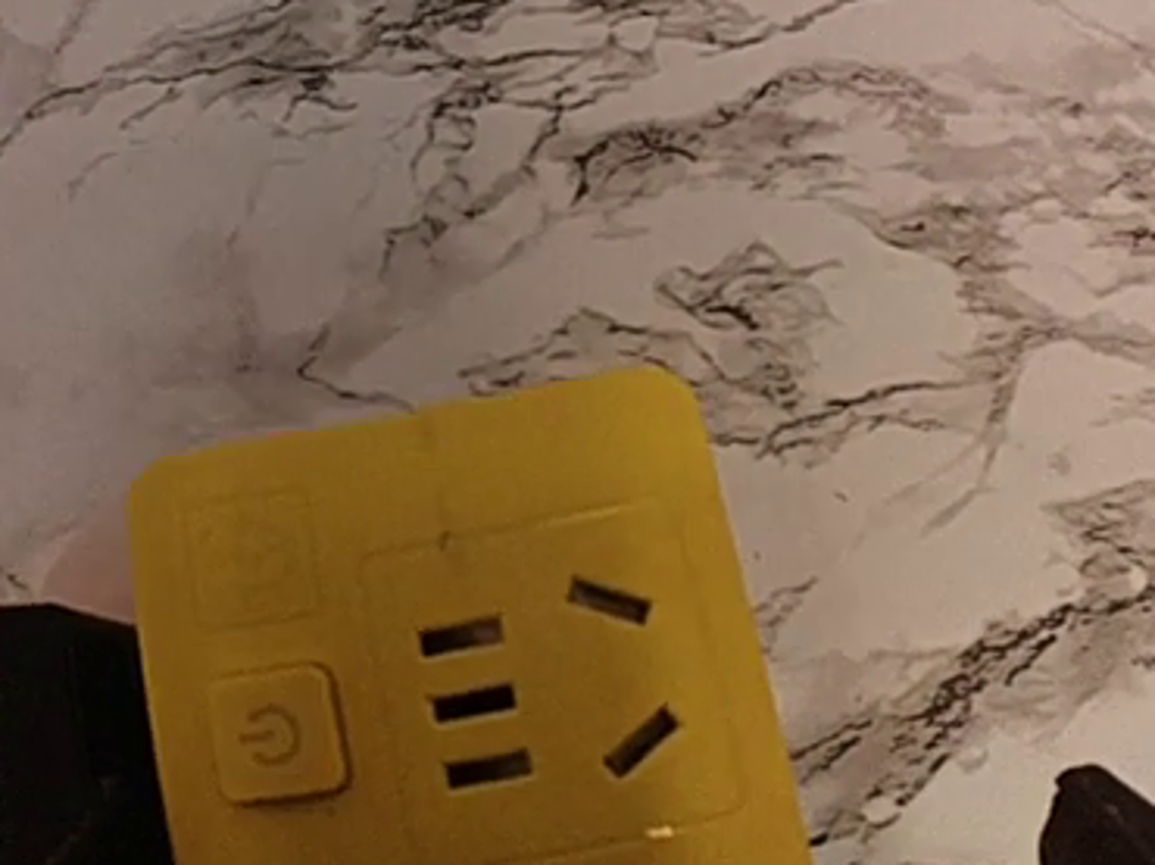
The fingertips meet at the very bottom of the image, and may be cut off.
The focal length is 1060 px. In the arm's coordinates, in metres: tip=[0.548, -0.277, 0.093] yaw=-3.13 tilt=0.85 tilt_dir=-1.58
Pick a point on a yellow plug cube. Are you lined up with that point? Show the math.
Yellow plug cube: pixel (476, 766)
Going straight down, the gripper lands at: (597, 851)
Offset right in the picture: about -0.011 m
Offset up in the picture: about 0.009 m
Picture right, in the arm's axes = (cos(yaw), sin(yaw)) = (cos(-3.13), sin(-3.13)) = (-1.000, -0.012)
Picture up, in the arm's axes = (-sin(yaw), cos(yaw)) = (0.012, -1.000)
Move = offset right * picture right + offset up * picture up = -0.011 * (-1.000, -0.012) + 0.009 * (0.012, -1.000) = (0.011, -0.009) m
New position = tip + move = (0.548, -0.277) + (0.011, -0.009) = (0.559, -0.286) m
Distance to move = sqrt(0.011^2 + (-0.009)^2) = 0.014 m
Lined up (within 0.02 m)? 0.014 < 0.02, so yes
